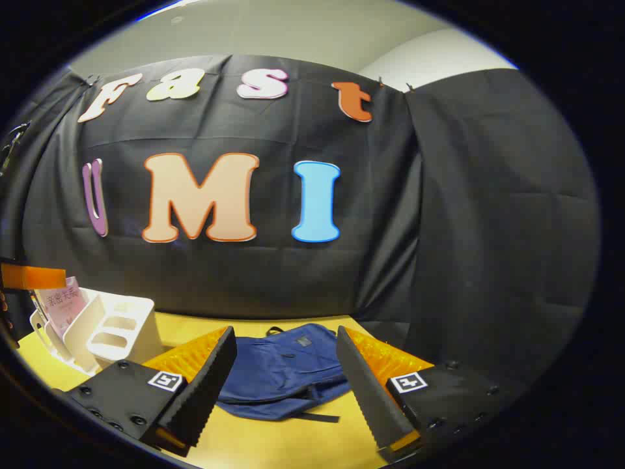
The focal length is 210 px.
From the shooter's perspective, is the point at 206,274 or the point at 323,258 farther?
the point at 323,258

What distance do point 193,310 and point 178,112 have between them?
2.639ft

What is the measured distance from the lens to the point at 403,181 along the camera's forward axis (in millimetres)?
834

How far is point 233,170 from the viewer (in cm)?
58.8

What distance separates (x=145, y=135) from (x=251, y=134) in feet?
1.276

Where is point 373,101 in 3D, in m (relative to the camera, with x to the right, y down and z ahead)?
(0.305, -0.707, 0.765)

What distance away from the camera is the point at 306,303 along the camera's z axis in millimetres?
737

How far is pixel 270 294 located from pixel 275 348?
26.7 centimetres

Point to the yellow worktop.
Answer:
(265, 443)

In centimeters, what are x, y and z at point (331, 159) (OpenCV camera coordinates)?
(7.2, -30.9, 71.5)

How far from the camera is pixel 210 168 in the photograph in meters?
0.567

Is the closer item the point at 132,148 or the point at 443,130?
the point at 132,148

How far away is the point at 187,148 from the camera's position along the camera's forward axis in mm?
532

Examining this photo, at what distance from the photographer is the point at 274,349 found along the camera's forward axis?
435mm

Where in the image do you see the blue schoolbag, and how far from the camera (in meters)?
(291, 371), 0.345 meters

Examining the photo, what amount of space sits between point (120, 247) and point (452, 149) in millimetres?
1358

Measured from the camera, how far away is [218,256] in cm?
61.4

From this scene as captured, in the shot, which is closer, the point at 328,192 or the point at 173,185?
the point at 173,185

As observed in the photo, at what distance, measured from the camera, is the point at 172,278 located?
1.864 ft
